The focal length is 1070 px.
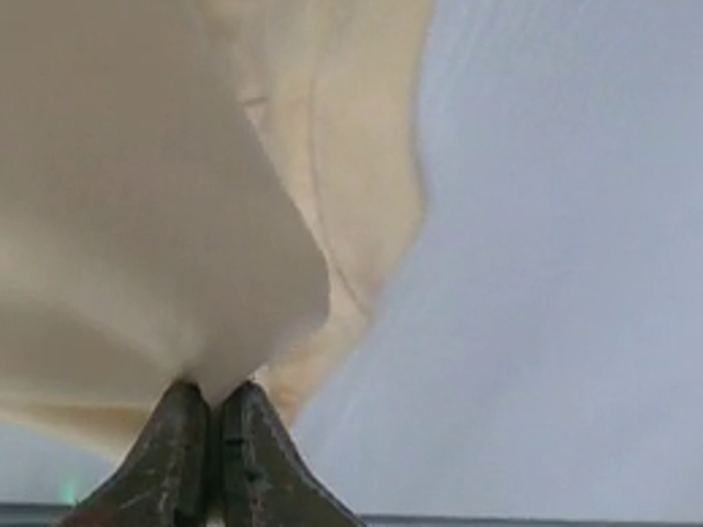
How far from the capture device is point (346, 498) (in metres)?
0.353

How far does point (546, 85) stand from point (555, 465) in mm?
163

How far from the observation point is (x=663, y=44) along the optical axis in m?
0.241

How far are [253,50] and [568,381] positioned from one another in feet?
0.538

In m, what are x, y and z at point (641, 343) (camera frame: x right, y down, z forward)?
(0.085, 0.024, 0.322)

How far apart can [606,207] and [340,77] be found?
0.085m

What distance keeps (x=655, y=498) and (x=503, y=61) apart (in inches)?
8.49

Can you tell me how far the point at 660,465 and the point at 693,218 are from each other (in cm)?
12.4

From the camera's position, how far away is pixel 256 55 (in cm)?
21.4

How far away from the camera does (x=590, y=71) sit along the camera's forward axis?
9.57 inches

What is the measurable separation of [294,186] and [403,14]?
4.7 cm

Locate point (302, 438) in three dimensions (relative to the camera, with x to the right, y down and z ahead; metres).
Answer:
(-0.015, 0.053, 0.323)

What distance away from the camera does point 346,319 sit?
280 millimetres

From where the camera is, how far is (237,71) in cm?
21.4

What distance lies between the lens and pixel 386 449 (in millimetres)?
336

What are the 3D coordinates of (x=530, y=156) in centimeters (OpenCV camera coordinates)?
(4.2, -2.6, 25.8)

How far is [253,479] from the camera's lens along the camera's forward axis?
10.3cm

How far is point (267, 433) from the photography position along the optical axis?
0.118 m
